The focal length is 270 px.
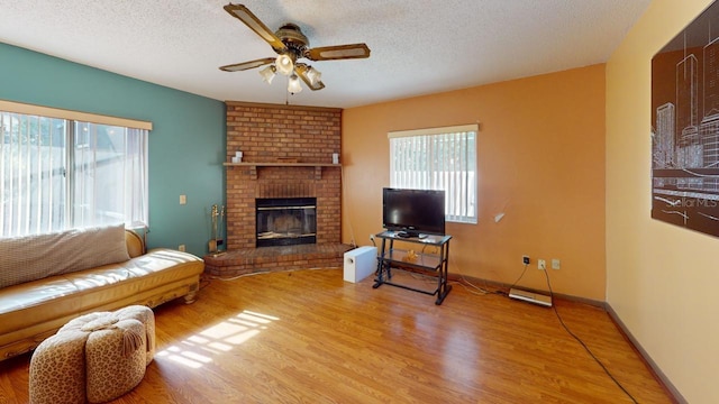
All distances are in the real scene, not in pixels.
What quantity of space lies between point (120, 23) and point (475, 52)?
2.90 meters

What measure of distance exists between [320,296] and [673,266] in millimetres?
2808

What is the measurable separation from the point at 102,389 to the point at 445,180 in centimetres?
362

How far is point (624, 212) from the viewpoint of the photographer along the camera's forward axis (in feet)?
7.55

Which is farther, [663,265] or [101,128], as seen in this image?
[101,128]

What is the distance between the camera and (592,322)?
2.46 meters

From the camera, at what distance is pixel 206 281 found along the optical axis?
11.4 ft

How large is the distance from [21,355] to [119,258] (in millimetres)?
947

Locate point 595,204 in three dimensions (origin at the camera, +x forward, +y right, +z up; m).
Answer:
(2.75, 2.42, -0.03)

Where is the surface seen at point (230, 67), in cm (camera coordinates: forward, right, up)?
(211, -101, 106)

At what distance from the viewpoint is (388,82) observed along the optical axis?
322 cm

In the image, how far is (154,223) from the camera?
3.41 m

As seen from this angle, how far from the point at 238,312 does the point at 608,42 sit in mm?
4142

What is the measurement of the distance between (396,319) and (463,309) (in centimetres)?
75

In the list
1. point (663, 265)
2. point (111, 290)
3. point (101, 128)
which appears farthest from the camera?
point (101, 128)

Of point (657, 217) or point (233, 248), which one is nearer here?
point (657, 217)

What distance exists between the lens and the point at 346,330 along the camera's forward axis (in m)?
2.36

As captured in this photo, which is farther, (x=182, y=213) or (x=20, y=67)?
(x=182, y=213)

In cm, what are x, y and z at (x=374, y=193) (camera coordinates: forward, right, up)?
(420, 24, 13)

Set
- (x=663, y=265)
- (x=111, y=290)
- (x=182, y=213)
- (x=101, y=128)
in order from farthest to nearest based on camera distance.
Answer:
(x=182, y=213) → (x=101, y=128) → (x=111, y=290) → (x=663, y=265)

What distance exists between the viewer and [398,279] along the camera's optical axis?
355 cm

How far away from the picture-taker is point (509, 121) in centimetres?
314

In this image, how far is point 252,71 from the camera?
2889 mm
